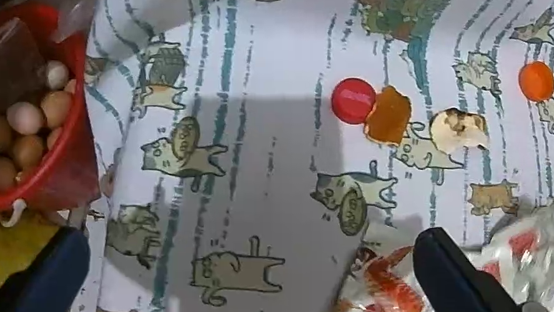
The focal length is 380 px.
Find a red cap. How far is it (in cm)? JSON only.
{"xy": [354, 95], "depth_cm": 23.6}
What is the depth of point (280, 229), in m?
0.217
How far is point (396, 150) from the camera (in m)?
0.234
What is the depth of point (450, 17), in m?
0.232
